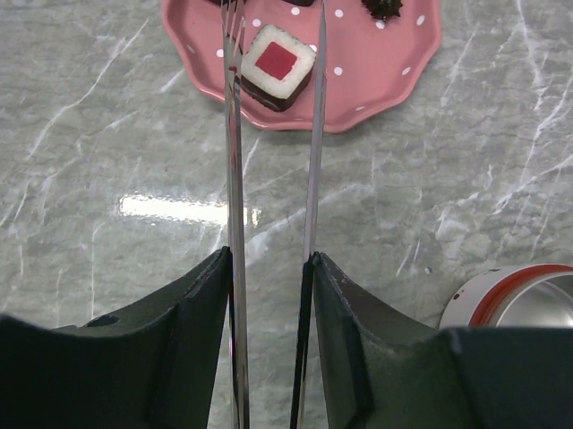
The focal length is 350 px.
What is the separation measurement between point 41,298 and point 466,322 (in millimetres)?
271

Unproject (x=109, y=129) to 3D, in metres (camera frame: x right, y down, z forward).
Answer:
(-0.124, -0.062, 0.247)

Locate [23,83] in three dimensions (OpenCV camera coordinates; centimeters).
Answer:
(-18.6, -9.5, 24.7)

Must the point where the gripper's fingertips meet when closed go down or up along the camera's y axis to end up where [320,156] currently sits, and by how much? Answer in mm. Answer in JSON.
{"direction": "up", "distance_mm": 61}

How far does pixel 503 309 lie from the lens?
191 mm

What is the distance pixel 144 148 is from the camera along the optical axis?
246 mm

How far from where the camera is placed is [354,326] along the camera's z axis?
0.072 metres

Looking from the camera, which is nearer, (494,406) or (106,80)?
(494,406)

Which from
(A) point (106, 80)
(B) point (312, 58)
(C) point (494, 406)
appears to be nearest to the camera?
(C) point (494, 406)

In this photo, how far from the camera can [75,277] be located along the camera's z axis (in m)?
0.233

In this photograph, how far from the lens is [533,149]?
26.4cm

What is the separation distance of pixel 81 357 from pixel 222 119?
0.225 meters

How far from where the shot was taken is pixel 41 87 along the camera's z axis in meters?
0.247

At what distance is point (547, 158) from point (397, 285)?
0.153 metres

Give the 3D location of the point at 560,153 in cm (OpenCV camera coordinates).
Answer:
(21.0, -4.9, 26.4)

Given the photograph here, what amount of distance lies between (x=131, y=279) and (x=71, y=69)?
0.518 ft

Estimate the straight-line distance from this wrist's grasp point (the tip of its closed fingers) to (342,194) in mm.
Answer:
117

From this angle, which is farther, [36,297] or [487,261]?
[487,261]

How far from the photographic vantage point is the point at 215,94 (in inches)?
9.04

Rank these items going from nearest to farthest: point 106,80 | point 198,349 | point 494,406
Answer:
point 494,406, point 198,349, point 106,80

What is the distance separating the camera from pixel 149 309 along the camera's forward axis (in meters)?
0.083

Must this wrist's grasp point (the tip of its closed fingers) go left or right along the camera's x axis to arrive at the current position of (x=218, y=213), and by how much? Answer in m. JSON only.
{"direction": "left", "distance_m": 0.041}

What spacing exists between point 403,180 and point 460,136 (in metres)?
0.057

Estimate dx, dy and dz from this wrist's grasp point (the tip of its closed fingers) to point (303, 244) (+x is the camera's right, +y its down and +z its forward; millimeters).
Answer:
(18, 1, 90)

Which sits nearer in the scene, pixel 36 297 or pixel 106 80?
pixel 36 297

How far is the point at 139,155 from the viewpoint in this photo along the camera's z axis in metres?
0.246

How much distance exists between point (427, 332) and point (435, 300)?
0.196 meters
